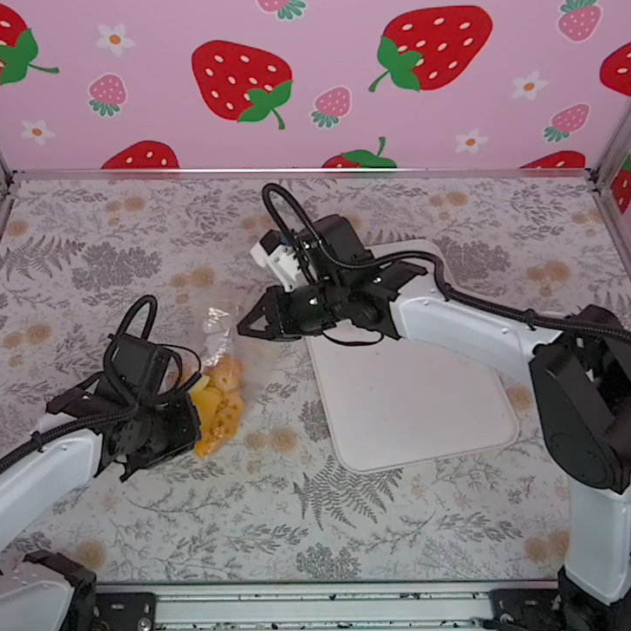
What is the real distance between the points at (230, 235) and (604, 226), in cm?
69.2
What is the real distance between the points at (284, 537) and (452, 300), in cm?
41.8
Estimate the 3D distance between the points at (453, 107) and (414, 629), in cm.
83.5
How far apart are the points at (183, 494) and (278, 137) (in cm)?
65.5
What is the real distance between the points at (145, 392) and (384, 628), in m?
0.416
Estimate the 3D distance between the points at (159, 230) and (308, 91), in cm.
37.2
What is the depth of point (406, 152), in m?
1.246
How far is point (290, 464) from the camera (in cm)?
88.8
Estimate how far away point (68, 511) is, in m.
0.848
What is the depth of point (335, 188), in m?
1.221
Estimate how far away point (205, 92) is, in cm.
114.0
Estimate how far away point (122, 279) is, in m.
1.088
